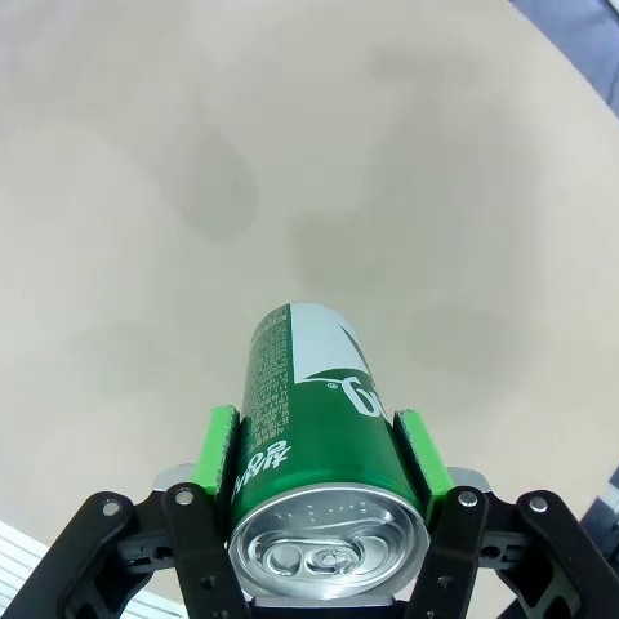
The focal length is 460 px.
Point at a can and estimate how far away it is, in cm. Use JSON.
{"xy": [328, 522], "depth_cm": 9.9}
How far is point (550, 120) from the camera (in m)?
0.330
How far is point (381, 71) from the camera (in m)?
0.293
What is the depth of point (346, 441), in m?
0.109
